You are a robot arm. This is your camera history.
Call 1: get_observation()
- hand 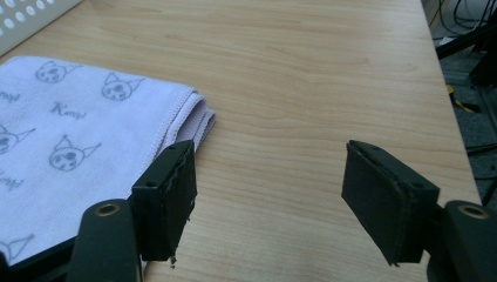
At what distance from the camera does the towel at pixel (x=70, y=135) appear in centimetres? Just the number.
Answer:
17
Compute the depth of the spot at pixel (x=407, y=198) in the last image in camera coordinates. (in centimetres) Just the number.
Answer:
7
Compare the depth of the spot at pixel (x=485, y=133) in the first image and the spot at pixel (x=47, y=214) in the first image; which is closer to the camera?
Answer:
spot at pixel (x=47, y=214) in the first image
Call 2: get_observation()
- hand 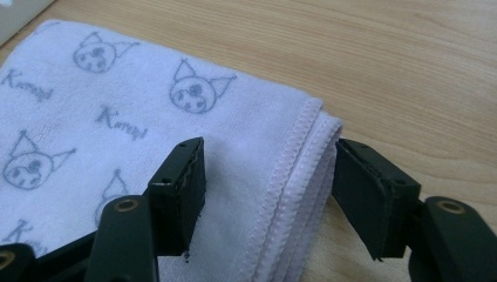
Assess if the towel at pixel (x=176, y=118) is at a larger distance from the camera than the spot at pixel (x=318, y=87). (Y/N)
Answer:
N
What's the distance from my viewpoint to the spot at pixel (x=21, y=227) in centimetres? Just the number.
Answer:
10
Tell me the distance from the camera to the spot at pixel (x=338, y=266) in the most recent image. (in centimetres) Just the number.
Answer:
10
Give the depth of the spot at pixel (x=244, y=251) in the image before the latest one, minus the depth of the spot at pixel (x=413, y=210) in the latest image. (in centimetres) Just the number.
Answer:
7
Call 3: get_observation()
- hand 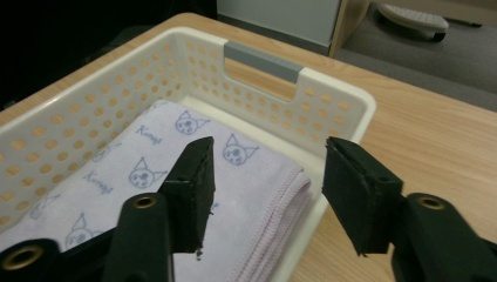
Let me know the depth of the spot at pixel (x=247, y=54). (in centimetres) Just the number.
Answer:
23
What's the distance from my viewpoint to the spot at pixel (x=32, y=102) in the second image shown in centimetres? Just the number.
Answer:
12
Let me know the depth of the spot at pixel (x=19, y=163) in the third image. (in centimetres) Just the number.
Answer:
19
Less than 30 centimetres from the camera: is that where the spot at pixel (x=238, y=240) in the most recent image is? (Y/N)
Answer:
Y
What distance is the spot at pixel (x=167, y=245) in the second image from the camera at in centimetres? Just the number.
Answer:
7
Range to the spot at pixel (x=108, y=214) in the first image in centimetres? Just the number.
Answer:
6
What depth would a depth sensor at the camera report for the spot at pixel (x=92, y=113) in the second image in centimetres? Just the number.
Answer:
12
